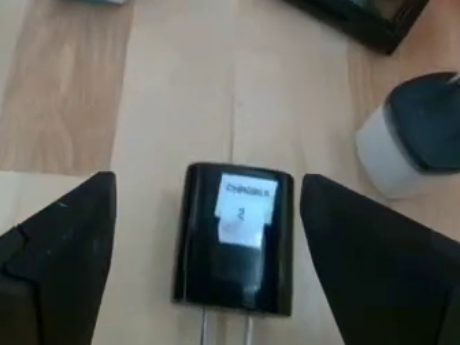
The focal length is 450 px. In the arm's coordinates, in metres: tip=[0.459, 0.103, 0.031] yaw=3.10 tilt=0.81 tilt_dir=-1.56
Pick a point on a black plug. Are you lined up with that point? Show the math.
Black plug: at (236, 238)
Where the gripper would land if lowered straight down: (209, 207)
Gap right in the picture ≈ 0.007 m
Gap up in the picture ≈ -0.009 m
Picture right, in the arm's axes = (cos(yaw), sin(yaw)) = (cos(3.10), sin(3.10)) = (-0.999, 0.042)
Picture up, in the arm's axes = (-sin(yaw), cos(yaw)) = (-0.042, -0.999)
Move = gap right × picture right + gap up × picture up = 0.007 × (-0.999, 0.042) + (-0.009) × (-0.042, -0.999) = (-0.007, 0.009) m
Target = tip + move = (0.459, 0.103) + (-0.007, 0.009) = (0.452, 0.112) m
Length of the move = √((-0.007)² + 0.009²) = 0.011 m
Lined up (within 0.02 m)? 0.011 < 0.02, so yes
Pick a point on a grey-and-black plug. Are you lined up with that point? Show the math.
Grey-and-black plug: at (427, 133)
Where the gripper would land if lowered straight down: (209, 207)
Gap right in the picture ≈ 0.061 m
Gap up in the picture ≈ 0.019 m
Picture right, in the arm's axes = (cos(yaw), sin(yaw)) = (cos(3.10), sin(3.10)) = (-0.999, 0.042)
Picture up, in the arm's axes = (-sin(yaw), cos(yaw)) = (-0.042, -0.999)
Move = gap right × picture right + gap up × picture up = 0.061 × (-0.999, 0.042) + 0.019 × (-0.042, -0.999) = (-0.062, -0.016) m
Target = tip + move = (0.459, 0.103) + (-0.062, -0.016) = (0.397, 0.087) m
Length of the move = √((-0.062)² + (-0.016)²) = 0.064 m
Lined up (within 0.02 m)? 0.064 ≥ 0.02, so no
